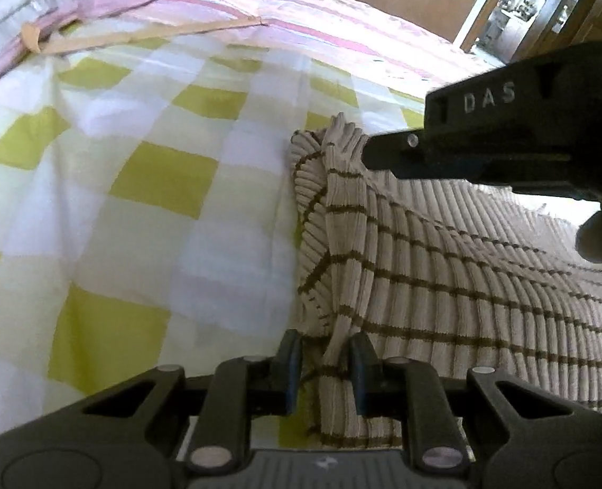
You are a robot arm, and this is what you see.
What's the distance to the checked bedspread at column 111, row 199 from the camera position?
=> about 202 mm
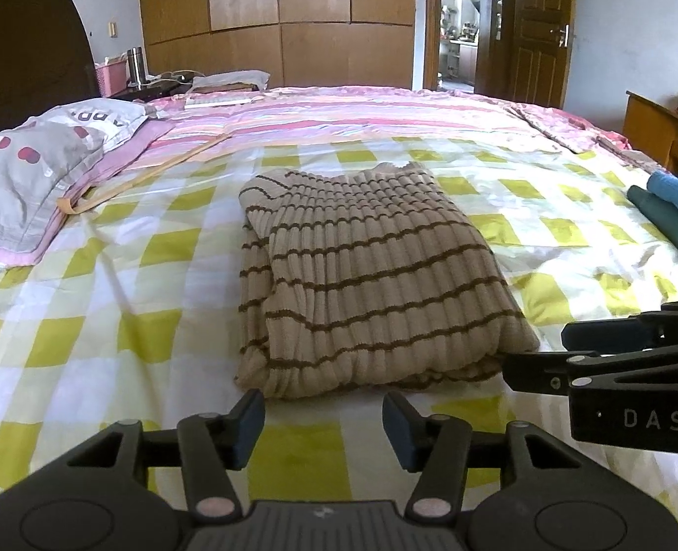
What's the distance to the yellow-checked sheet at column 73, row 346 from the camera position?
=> about 242 mm
